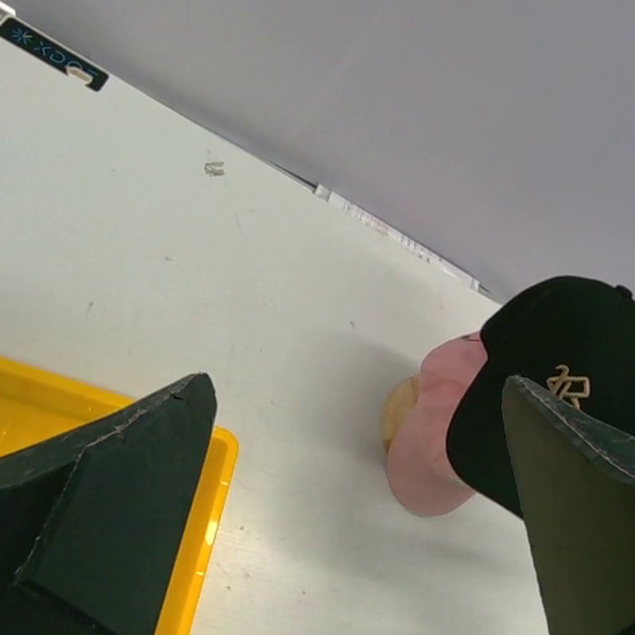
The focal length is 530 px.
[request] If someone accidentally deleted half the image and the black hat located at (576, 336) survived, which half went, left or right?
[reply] Left
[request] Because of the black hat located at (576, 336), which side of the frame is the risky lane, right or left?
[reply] Right
